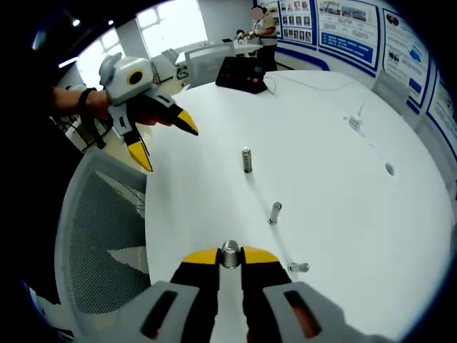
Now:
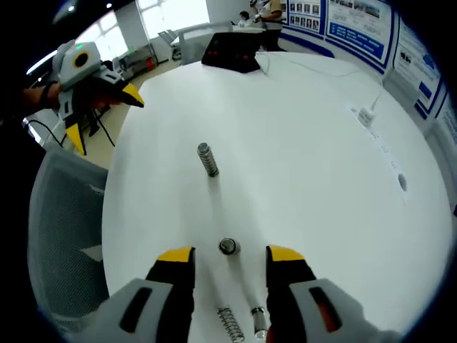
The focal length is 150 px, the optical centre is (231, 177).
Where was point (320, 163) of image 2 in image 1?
[322, 160]
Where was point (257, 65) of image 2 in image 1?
[265, 86]
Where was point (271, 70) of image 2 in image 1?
[277, 90]
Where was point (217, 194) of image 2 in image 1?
[252, 185]
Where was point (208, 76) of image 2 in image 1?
[222, 96]
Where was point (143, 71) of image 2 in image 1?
hidden
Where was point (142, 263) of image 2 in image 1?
[192, 245]
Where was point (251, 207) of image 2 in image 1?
[278, 192]
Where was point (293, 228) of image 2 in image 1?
[308, 203]
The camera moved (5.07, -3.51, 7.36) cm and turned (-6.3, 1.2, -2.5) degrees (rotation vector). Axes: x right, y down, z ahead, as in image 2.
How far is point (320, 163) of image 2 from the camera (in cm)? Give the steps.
Match in image 1: (322, 160)
Lens distortion: too large to triangulate
Depth ≈ 19.7 cm
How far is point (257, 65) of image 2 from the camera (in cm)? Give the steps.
Match in image 1: (265, 86)
Lens distortion: too large to triangulate
Depth ≈ 35.9 cm
